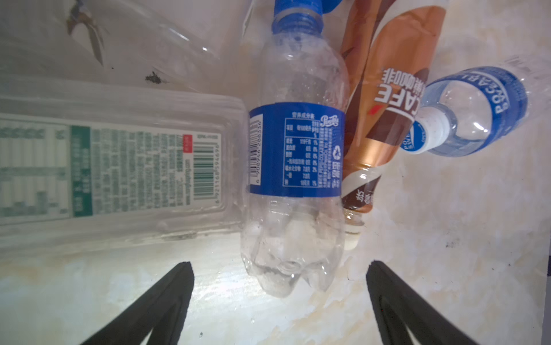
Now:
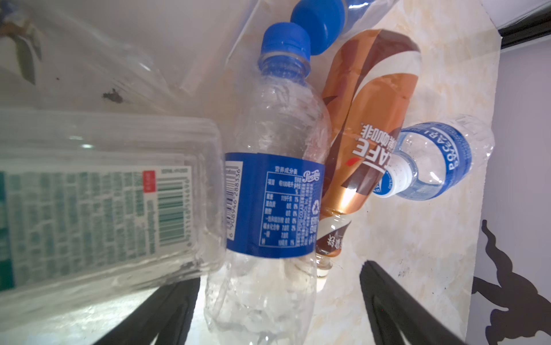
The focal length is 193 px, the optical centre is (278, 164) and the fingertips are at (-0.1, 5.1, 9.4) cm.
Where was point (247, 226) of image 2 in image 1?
[271, 169]
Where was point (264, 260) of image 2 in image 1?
[288, 199]
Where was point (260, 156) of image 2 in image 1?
[278, 105]
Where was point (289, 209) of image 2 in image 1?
[309, 152]
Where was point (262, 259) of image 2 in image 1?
[286, 199]
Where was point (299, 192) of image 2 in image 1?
[317, 136]
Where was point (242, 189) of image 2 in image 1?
[264, 138]
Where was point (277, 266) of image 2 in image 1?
[301, 206]
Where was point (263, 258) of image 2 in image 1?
[287, 197]
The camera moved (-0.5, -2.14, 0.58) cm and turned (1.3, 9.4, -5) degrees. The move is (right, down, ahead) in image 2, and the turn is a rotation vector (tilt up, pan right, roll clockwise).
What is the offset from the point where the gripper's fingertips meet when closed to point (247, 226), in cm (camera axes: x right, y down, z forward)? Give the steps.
In image 1: (271, 169)
Lens distortion: small
Without the rotation = (271, 169) rotated by (-1.3, -9.4, 5) degrees = (238, 171)
Disparity in y = 171 - 226 = -55 px
Pixels from centre = 171 - 164 = 7 px
Depth = (focal length · move down - pixels from centre · move ahead) / disparity = (193 · (-2.14) - 7 · 0.58) / (-55) = (-413.02 - 4.06) / (-55) = -417.08 / (-55) = 7.6 cm
Right of the camera = (x - centre x) · depth / focal length = (247 - 278) · 7.6 / 193 = -1.2 cm
Down from the camera = (y - centre y) · depth / focal length = (226 - 164) · 7.6 / 193 = 2.4 cm
Offset = (right, down, depth) - fingertips = (-1.2, 2.4, 7.6) - (-0.1, 5.1, 9.4) = (-1.1, -2.7, -1.8) cm
Is that point where the fingertips would close? no
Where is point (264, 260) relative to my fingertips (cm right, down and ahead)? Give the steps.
In image 1: (288, 199)
Lens distortion: small, but non-square pixels can throw off triangulation
Estimated depth ≈ 8.5 cm
Right of the camera ≈ -0.6 cm
Down from the camera ≈ 3.9 cm
Offset = (right, down, depth) - fingertips = (-0.6, 3.9, 8.5) - (-0.1, 5.1, 9.4) = (-0.5, -1.2, -0.9) cm
Is that point where the fingertips would close? maybe
